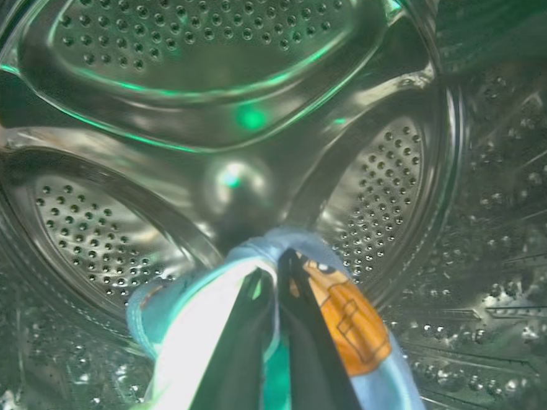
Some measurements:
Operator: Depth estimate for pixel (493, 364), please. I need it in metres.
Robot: 0.264
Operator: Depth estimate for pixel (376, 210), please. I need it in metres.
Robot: 0.373
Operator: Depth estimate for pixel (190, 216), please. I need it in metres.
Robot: 0.333
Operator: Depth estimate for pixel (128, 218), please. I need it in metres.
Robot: 0.352
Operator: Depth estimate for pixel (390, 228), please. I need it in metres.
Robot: 0.382
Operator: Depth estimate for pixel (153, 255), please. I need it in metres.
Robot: 0.370
